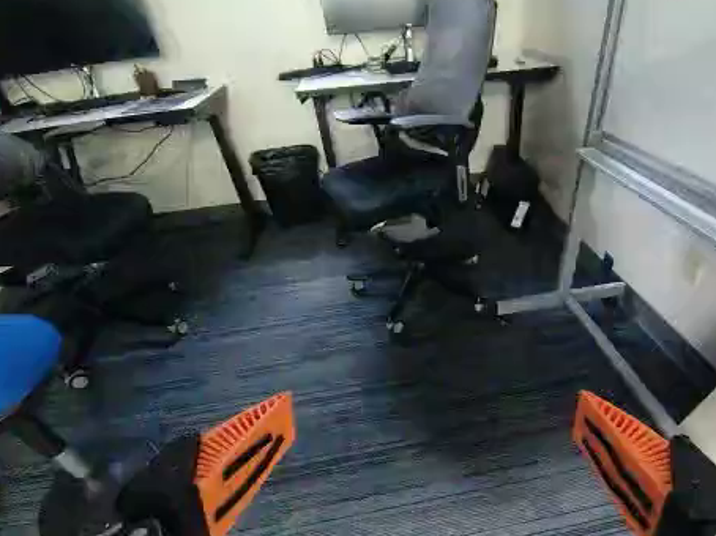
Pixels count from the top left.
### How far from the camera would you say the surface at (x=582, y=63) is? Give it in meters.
1.57 metres.

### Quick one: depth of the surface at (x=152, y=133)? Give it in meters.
The depth is 2.44 metres.

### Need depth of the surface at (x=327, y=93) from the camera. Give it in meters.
Roughly 1.83 metres from the viewpoint.

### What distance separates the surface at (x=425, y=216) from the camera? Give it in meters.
Roughly 1.38 metres from the viewpoint.

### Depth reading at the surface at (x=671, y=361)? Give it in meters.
Maybe 1.10 metres.

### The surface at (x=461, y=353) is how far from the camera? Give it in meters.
Depth: 1.33 metres.

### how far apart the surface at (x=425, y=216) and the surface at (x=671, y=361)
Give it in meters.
~1.01 metres

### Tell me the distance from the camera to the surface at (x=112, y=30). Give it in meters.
The camera is 2.04 metres from the surface at (x=112, y=30).

